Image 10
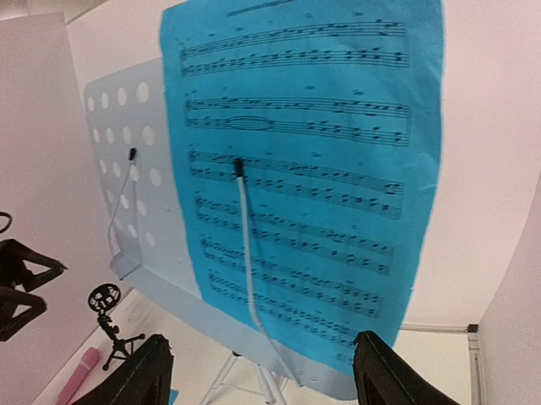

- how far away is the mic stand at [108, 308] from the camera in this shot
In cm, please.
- Approximately 63.6 cm.
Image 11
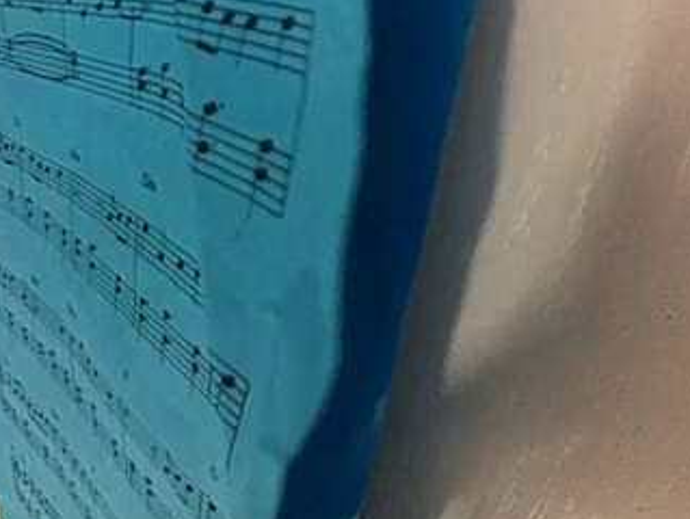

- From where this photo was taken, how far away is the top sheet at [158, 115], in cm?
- Approximately 11.5 cm.
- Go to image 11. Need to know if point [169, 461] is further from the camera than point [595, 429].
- Yes.
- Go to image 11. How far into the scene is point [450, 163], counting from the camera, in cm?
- Approximately 8.1 cm.
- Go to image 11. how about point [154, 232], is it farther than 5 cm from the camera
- Yes.
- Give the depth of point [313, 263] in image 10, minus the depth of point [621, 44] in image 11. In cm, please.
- 13.6 cm.
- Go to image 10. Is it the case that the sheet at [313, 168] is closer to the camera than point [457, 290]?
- Yes.
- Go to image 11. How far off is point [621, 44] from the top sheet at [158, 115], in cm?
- Approximately 7.6 cm.
